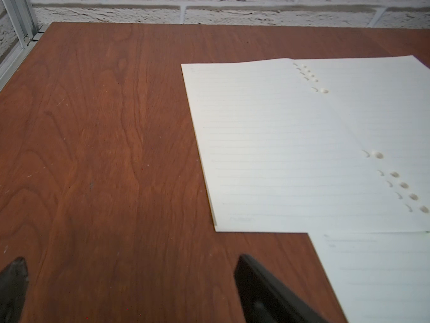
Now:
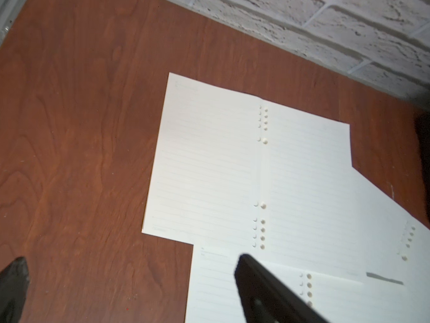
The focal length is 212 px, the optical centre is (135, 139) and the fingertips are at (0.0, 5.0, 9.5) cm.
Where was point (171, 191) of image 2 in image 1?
[235, 166]
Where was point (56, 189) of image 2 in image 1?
[76, 199]
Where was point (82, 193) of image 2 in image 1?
[113, 197]
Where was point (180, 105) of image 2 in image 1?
[204, 84]
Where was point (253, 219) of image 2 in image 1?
[377, 173]
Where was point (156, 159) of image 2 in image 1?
[198, 138]
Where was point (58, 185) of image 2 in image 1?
[78, 194]
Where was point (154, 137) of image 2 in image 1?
[187, 117]
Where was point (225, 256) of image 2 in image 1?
[371, 240]
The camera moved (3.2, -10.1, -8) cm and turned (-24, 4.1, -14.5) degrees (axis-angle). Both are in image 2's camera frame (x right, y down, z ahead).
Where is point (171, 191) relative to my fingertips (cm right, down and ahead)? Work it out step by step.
In image 1: (235, 166)
Lens distortion: small
Corrected for the turn = (235, 166) rotated by (24, -4.1, 14.5) degrees = (220, 99)
Disparity in y = 99 - 191 = -92 px
Pixels from centre = 99 - 139 = -40 px
Depth = (focal length · move down - pixels from centre · move ahead) / disparity = (212 · (-10.1) - (-40) · (-8)) / (-92) = (-2141.2 - 320) / (-92) = -2461.2 / (-92) = 26.8 cm
Right of the camera ≈ 4.5 cm
Down from the camera ≈ 6.1 cm
Offset = (right, down, depth) - fingertips = (4.5, 6.1, 26.8) - (0.0, 5.0, 9.5) = (4.5, 1.1, 17.3) cm
Between the fingers? no
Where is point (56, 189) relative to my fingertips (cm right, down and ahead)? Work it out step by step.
In image 1: (76, 199)
Lens distortion: small
Corrected for the turn = (76, 199) rotated by (24, -4.1, 14.5) degrees = (58, 91)
Disparity in y = 91 - 189 = -98 px
Pixels from centre = 91 - 139 = -48 px
Depth = (focal length · move down - pixels from centre · move ahead) / disparity = (212 · (-10.1) - (-48) · (-8)) / (-98) = (-2141.2 - 384) / (-98) = -2525.2 / (-98) = 25.8 cm
Right of the camera ≈ -9.6 cm
Down from the camera ≈ 5.6 cm
Offset = (right, down, depth) - fingertips = (-9.6, 5.6, 25.8) - (0.0, 5.0, 9.5) = (-9.6, 0.6, 16.3) cm
Between the fingers? no
